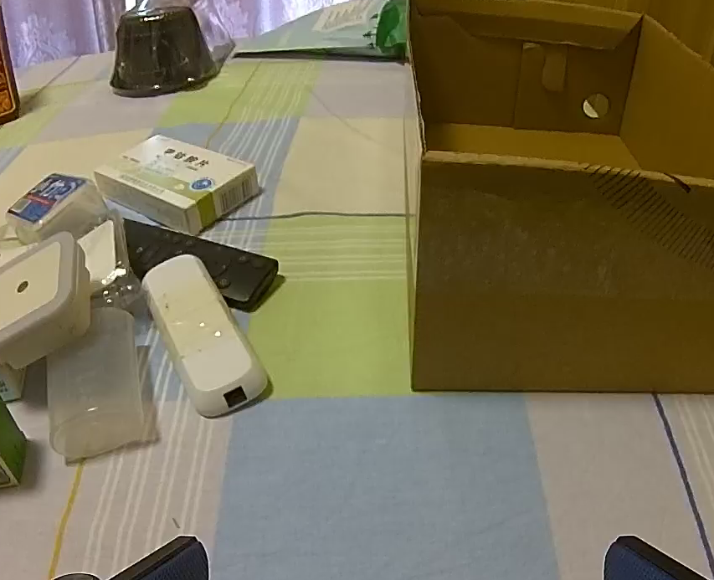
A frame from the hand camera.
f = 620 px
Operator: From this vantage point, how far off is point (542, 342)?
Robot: 28.6 cm
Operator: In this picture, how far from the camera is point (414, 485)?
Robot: 26.8 cm
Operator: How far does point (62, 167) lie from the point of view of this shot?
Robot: 53.1 cm
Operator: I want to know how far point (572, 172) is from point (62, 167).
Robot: 47.0 cm
